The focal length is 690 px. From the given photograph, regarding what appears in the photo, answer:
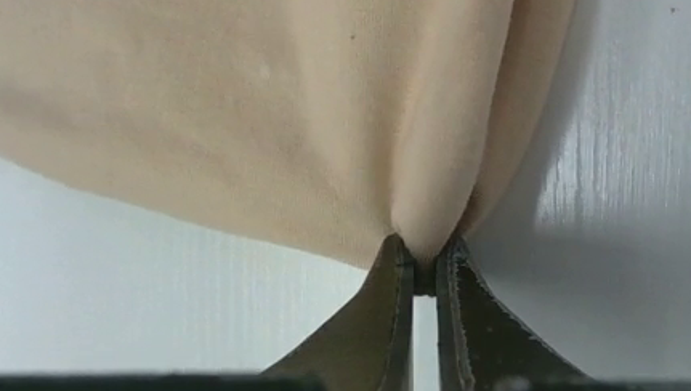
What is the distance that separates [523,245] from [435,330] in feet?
0.170

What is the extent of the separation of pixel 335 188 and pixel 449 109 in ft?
0.124

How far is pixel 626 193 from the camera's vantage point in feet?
0.417

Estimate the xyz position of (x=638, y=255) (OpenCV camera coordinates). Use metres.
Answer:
(0.056, 0.012, 0.127)

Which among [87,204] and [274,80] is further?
[87,204]

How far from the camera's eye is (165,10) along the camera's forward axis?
0.621 ft

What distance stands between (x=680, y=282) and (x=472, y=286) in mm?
44

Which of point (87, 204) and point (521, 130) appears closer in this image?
point (521, 130)

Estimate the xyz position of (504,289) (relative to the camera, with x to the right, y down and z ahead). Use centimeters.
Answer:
(3.4, 2.0, 14.5)

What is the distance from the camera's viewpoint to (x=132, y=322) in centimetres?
22.5

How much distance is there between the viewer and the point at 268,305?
0.618 ft

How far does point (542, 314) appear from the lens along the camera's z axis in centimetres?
14.1

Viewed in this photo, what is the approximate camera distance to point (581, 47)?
13.0cm

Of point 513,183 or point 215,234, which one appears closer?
point 513,183

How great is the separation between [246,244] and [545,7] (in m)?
0.102

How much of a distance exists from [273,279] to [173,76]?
6.0 cm

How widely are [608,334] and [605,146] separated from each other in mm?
37

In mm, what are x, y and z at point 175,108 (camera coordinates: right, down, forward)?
(-45, -24, 192)

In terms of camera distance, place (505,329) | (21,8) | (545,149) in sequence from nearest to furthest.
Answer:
(505,329)
(545,149)
(21,8)

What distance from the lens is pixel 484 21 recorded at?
0.132 m

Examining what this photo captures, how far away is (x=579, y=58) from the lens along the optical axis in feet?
0.427

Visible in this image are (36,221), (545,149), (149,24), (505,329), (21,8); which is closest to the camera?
(505,329)

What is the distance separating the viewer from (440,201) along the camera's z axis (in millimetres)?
143
